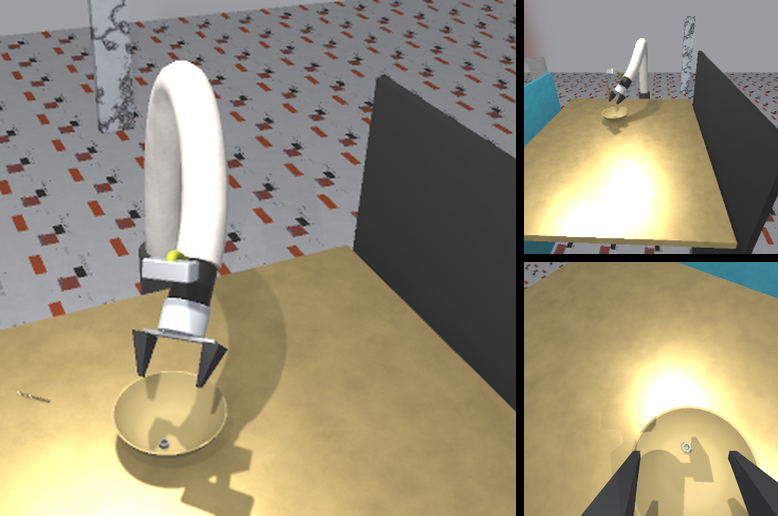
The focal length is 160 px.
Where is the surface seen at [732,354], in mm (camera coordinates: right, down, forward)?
(158, -66, 301)

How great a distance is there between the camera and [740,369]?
286mm

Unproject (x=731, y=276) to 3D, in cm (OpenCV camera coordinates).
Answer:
(25.9, -35.8, 48.7)

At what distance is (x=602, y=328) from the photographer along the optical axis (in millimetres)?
400

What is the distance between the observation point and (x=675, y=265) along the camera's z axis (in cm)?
45.7

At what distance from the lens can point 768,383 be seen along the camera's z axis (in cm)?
26.6

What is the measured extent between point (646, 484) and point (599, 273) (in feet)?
1.956

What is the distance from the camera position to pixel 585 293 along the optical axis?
0.476 m

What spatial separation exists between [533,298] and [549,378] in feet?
1.107

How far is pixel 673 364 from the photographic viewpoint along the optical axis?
31.8 centimetres

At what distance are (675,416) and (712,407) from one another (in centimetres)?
7.4

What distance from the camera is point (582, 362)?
36.4 centimetres

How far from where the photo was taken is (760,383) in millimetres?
268

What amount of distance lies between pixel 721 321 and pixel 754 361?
0.117m

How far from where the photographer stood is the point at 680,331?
34.9 centimetres

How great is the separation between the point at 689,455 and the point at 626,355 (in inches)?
9.12

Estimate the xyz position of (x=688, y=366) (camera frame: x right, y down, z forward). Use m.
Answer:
(0.074, -0.044, 0.309)
